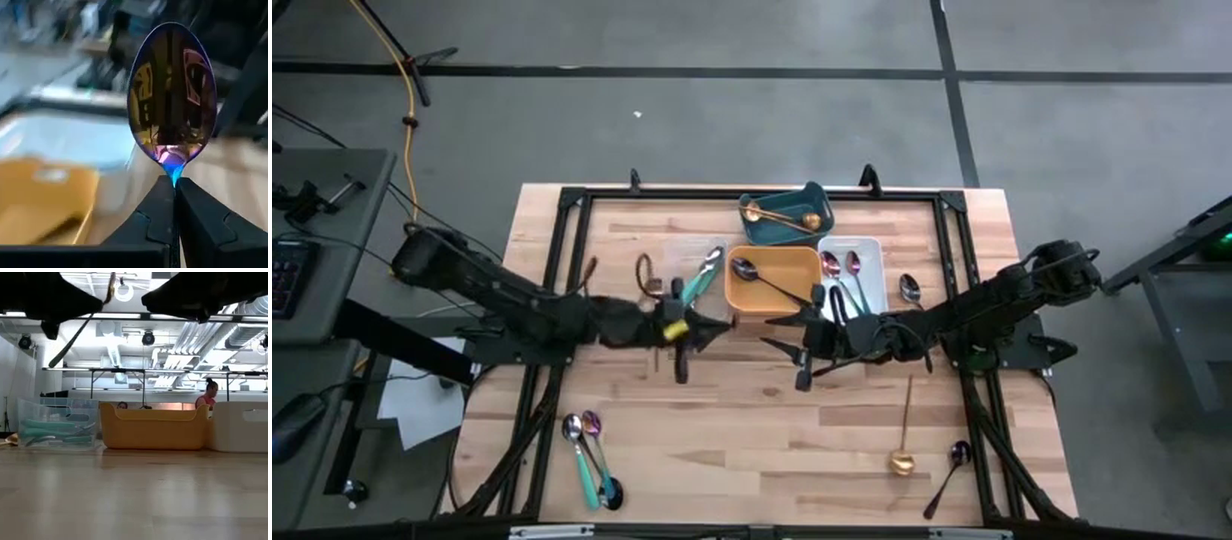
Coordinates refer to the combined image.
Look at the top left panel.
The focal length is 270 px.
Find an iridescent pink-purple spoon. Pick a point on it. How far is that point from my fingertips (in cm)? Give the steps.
Where the fingertips would meet: at (176, 190), depth ≈ 11.0 cm
Iridescent pink-purple spoon: at (173, 96), depth ≈ 11.1 cm
Ahead = object depth − fingertip depth = 11.1 − 11.0 = 0.1 cm
Right of the fingertips ≈ -0.1 cm
Down from the fingertips ≈ -3.8 cm
Distance = √(ahead² + right² + down²) = √(0.1² + (-0.1)² + (-3.8)²) = 3.8 cm
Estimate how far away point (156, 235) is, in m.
0.061
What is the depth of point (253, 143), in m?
0.590
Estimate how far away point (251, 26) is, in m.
0.203
